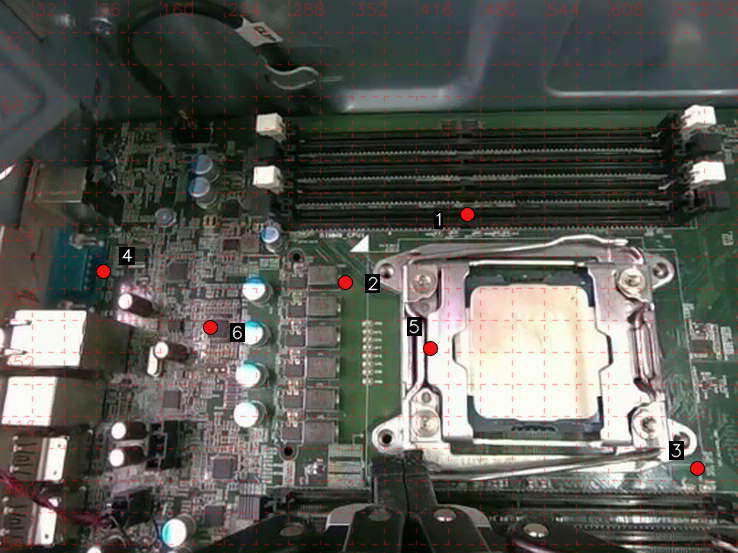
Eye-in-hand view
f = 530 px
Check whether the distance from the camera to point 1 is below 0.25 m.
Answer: yes
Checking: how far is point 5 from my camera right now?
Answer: about 0.173 m
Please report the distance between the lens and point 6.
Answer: about 0.182 m
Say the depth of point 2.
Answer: about 0.185 m
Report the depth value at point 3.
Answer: about 0.165 m
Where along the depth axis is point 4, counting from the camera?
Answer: about 0.189 m
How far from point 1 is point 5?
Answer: about 0.049 m
